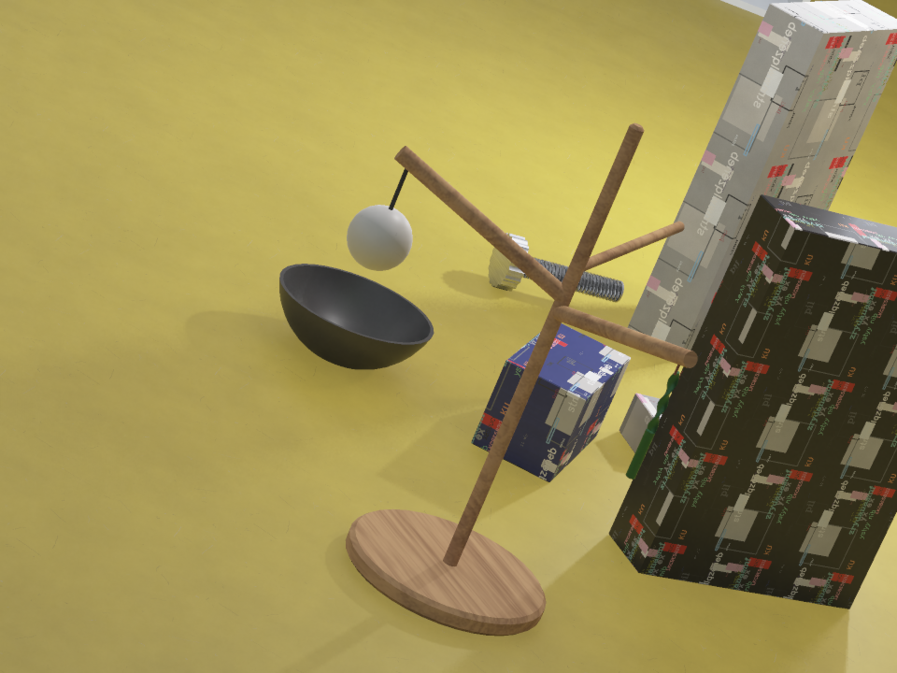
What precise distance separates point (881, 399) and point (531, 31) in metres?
1.34

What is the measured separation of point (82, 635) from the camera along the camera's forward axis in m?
1.90

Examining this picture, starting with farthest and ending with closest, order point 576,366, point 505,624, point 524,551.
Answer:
point 576,366
point 524,551
point 505,624

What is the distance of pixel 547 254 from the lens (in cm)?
287.3

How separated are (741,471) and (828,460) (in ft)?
0.23

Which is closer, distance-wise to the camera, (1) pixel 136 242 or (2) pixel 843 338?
(2) pixel 843 338

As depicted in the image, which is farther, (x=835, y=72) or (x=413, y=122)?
(x=413, y=122)

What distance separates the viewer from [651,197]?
315.8 cm

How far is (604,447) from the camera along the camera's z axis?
249.7cm

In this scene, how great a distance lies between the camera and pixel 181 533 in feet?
6.80

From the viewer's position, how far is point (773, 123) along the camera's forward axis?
267.6 cm

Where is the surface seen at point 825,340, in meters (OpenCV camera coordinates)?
(0.265, 0.003, 2.257)

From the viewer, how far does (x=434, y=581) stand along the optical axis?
6.949 feet

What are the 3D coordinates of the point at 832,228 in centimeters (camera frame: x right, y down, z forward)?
(26.7, -7.5, 223.5)

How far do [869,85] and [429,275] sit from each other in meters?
0.42

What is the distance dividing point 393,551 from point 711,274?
2.192 feet

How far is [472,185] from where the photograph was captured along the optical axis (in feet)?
9.76
